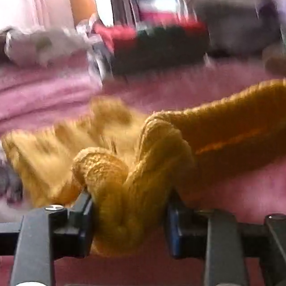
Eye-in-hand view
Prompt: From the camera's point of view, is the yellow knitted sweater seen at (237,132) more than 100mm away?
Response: yes

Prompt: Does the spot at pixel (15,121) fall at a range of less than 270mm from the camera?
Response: no

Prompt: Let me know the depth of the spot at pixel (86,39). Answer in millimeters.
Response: 975mm

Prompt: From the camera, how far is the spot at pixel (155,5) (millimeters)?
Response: 2270mm

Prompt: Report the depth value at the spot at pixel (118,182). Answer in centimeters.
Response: 13.9cm

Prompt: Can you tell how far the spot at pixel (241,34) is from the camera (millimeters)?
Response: 681mm

